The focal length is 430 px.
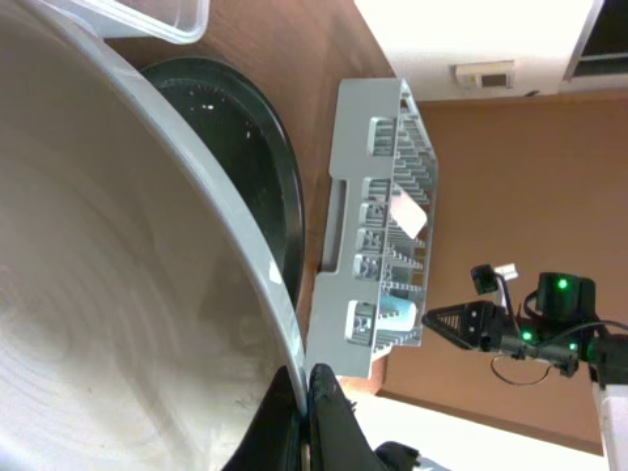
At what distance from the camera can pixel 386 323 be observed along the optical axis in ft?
2.702

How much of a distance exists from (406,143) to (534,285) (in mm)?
509

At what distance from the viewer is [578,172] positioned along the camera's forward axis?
104.1 centimetres

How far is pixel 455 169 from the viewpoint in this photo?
1.158 m

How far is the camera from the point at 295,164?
51.8cm

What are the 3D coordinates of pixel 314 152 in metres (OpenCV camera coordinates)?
(0.001, -0.120, 0.615)

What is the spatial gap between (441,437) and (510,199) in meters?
0.646

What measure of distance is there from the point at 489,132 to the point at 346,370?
81.1cm

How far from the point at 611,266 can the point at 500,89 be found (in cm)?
49.8

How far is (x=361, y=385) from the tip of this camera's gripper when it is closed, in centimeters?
90.9

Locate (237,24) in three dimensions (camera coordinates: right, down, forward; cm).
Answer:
(-7.7, -21.2, 42.4)

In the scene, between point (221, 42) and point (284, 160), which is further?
point (284, 160)

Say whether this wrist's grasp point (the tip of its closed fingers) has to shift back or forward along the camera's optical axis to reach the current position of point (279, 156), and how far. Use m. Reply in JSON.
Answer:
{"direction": "forward", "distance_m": 0.408}

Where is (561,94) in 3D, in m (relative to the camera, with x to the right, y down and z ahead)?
(0.626, -0.355, 1.075)

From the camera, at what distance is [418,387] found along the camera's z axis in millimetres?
1170

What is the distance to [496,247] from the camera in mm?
1097

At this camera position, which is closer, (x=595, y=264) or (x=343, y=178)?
(x=343, y=178)

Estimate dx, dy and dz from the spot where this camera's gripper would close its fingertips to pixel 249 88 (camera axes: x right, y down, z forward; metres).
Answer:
(-0.062, -0.179, 0.323)

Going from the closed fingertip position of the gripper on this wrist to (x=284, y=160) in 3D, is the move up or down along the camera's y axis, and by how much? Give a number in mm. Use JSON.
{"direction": "up", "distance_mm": 124}

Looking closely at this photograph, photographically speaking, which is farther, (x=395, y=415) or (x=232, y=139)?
(x=395, y=415)

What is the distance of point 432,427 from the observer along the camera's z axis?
1.125 m

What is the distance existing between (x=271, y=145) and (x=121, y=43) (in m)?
0.218

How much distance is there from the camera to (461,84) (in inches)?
41.26

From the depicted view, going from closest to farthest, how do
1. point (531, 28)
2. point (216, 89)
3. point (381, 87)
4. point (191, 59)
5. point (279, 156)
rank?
point (191, 59) → point (216, 89) → point (279, 156) → point (381, 87) → point (531, 28)

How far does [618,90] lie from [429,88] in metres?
0.443

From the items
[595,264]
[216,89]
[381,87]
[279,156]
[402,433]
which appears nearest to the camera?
[216,89]

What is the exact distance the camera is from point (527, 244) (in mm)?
1069
